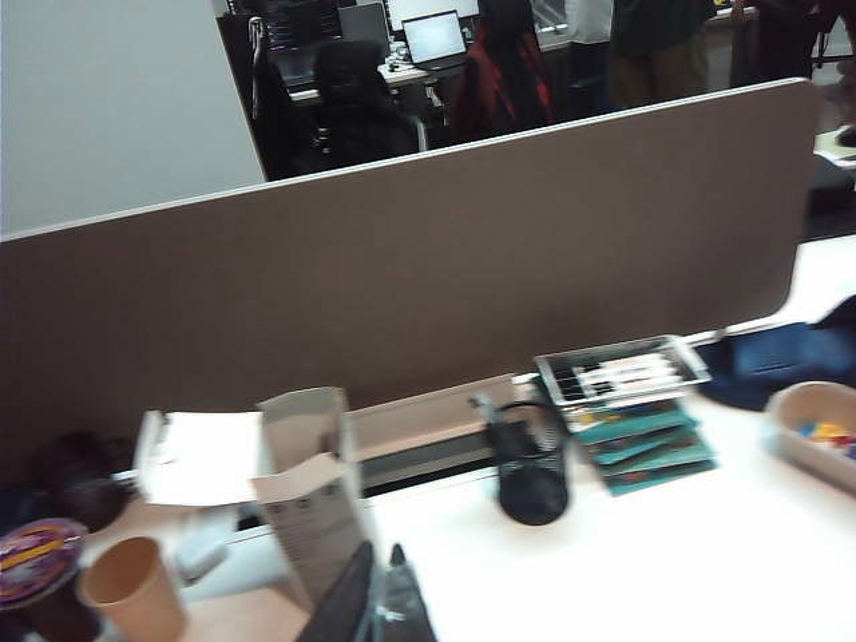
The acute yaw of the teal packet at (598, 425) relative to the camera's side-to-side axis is 5°.
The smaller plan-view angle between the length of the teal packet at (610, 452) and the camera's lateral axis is 8°.
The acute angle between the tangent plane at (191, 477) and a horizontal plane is 22°.
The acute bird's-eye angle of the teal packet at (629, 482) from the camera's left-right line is 4°.
